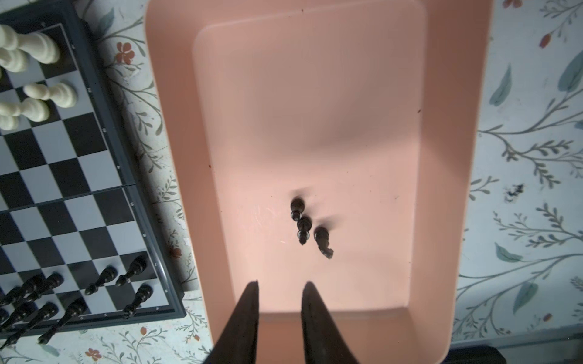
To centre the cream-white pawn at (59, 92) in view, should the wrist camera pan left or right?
left

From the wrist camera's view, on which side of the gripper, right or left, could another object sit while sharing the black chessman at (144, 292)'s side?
left

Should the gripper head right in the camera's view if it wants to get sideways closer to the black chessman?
no

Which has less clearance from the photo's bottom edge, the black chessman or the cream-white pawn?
the black chessman

